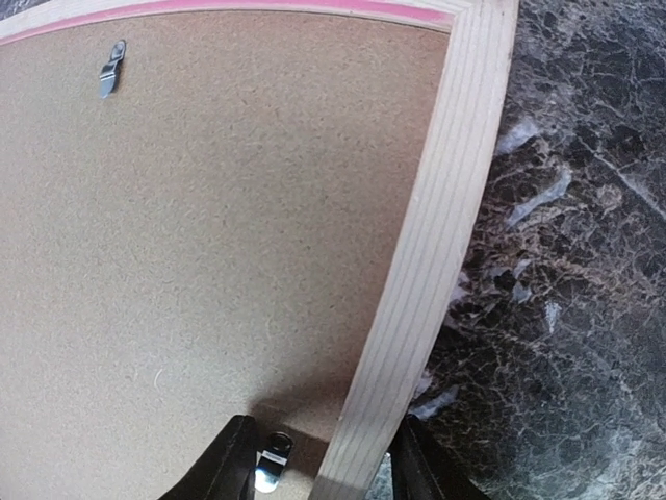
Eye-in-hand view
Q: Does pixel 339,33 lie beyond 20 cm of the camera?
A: no
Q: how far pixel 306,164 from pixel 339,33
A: 4.1 cm
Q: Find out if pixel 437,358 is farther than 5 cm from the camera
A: yes
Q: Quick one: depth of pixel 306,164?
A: 9.6 cm
